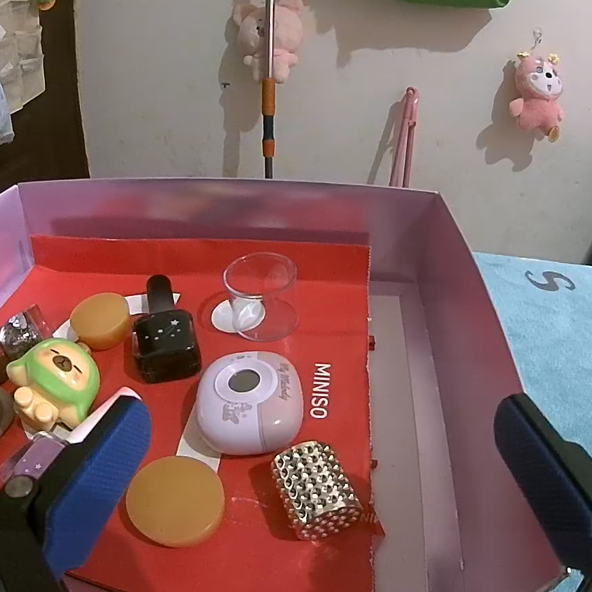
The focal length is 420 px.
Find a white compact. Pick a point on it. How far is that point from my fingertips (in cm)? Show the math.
Where the fingertips would meet: pixel (324, 394), depth ≈ 12.9 cm
White compact: pixel (250, 407), depth ≈ 15.8 cm
Ahead = object depth − fingertip depth = 15.8 − 12.9 = 2.9 cm
Right of the fingertips ≈ -2.9 cm
Down from the fingertips ≈ 1.4 cm
Distance = √(ahead² + right² + down²) = √(2.9² + (-2.9)² + 1.4²) = 4.3 cm
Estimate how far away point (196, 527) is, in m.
0.121
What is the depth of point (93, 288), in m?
0.259
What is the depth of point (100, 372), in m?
0.200
